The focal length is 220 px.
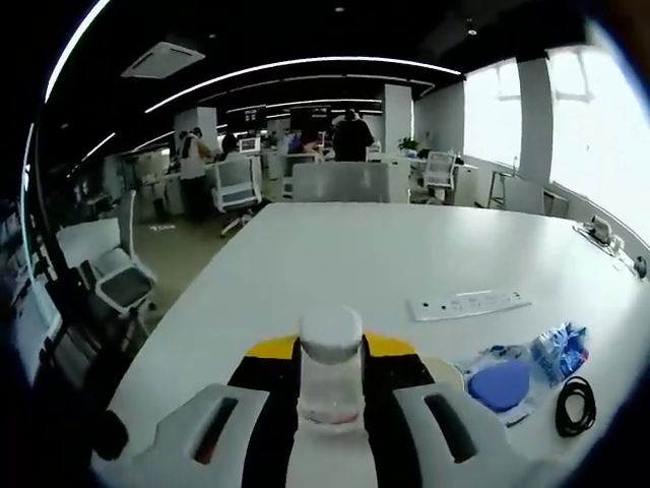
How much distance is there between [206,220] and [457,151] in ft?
15.957

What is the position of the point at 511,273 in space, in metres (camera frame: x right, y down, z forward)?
(0.435, 0.079, 0.378)

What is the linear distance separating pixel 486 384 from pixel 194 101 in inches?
202.59

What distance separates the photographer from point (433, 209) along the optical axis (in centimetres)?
76.7

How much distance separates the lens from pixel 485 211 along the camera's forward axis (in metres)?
0.760

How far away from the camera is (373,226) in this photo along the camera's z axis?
63.3cm

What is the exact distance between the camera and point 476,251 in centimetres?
47.8

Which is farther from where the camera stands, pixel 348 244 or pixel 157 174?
pixel 157 174

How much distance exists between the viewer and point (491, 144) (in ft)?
8.392

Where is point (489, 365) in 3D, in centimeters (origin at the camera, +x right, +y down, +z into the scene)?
(21.4, 16.8, 19.5)

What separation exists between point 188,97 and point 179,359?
4831mm

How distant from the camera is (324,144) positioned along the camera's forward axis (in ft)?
9.625

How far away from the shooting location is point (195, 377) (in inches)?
8.10

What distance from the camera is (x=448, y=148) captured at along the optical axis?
395.0 cm

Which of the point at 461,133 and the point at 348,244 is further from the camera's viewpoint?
the point at 461,133

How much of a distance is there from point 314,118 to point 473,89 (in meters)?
3.128

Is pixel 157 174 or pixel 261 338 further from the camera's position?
pixel 157 174

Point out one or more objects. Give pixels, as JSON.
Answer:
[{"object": "blue printed packet", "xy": [561, 347]}, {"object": "coiled black cable", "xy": [577, 406]}]
